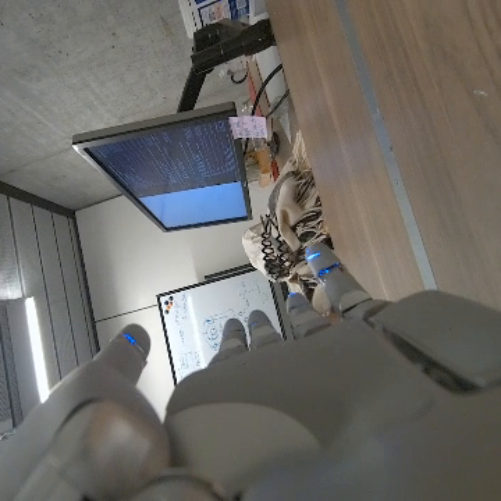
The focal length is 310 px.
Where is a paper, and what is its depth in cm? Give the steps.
Pixel: (248, 125)
Opposite edges: (231, 127), (266, 127)
Span in the image = 266 − 231 = 35 px
Real span ≈ 7.5 cm
Distance from the camera = focal length × real span / span in the image = 310 × 7.5 / 35 = 66.4 cm
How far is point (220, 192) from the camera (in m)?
0.98
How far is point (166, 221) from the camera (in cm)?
118.2
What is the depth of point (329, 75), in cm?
33.7
